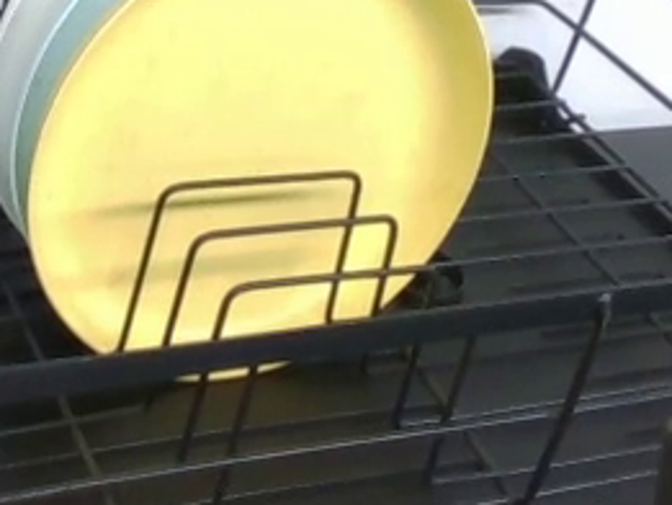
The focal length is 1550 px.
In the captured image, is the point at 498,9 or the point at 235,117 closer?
the point at 235,117

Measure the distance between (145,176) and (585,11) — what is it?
0.371m

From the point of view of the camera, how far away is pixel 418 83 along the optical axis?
0.655 meters

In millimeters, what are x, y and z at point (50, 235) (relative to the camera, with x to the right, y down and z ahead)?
(-109, -6, 590)

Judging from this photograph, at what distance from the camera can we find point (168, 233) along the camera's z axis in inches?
24.33

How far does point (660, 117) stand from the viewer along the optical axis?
0.952 meters

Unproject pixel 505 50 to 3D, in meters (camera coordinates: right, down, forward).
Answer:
(0.096, -0.115, 0.893)

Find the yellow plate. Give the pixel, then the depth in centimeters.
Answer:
[258, 114], 62.1 centimeters

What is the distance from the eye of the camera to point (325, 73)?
0.630 m

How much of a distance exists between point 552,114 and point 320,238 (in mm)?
300

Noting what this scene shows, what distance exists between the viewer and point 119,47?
579 mm

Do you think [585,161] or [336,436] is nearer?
[336,436]

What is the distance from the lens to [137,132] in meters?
0.597

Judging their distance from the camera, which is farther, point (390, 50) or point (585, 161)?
point (585, 161)

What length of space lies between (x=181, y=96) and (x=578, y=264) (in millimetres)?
273

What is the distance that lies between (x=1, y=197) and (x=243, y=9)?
0.392 feet

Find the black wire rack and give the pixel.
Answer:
(438, 323)

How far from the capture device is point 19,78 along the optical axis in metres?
0.581

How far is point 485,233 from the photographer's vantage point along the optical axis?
79.9 centimetres
